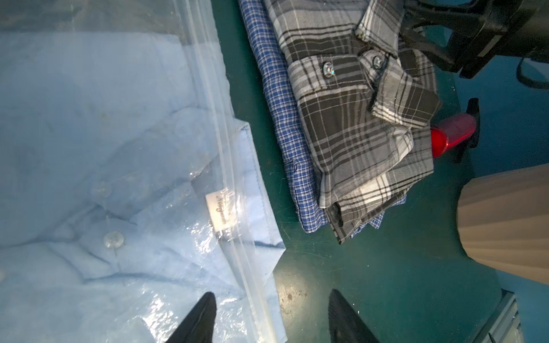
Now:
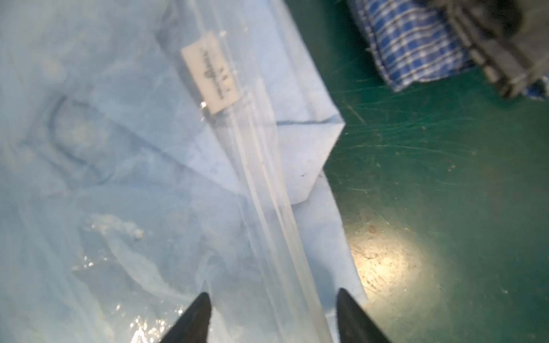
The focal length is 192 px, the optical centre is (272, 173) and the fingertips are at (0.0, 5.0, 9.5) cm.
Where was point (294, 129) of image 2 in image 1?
[263, 248]
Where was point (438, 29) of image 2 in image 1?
[320, 209]
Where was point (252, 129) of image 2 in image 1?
[241, 244]
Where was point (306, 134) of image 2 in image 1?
[268, 252]
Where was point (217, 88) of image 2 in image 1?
[222, 218]
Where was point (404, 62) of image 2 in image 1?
[308, 216]
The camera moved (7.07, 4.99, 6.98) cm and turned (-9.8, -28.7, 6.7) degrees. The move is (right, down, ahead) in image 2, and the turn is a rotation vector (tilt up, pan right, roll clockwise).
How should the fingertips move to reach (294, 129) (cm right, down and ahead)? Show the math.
Same point in image 1: (263, 248)
Lens distortion: small, but non-square pixels can throw off triangulation
Estimated depth ≈ 9.3 cm
Right of the camera = (x − centre x) × depth ÷ focal length = (294 − 272) × 9.3 ÷ 192 = 1.1 cm
Down from the camera = (y − centre y) × depth ÷ focal length = (129 − 173) × 9.3 ÷ 192 = -2.1 cm
Offset = (right, down, depth) − fingertips = (1.1, -2.1, 9.3) − (0.0, 5.0, 9.5) = (1.1, -7.1, -0.2) cm
Between the fingers? no
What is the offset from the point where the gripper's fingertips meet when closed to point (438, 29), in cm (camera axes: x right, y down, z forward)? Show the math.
Same point in image 1: (320, 209)
Lens distortion: small, but non-square pixels can throw off triangulation
Estimated depth ≈ 7.8 cm
Right of the camera ≈ 6.7 cm
Down from the camera ≈ -5.5 cm
Offset = (right, down, depth) − fingertips = (6.7, -5.5, 7.8) − (0.0, 5.0, 9.5) = (6.7, -10.5, -1.7) cm
Between the fingers? no
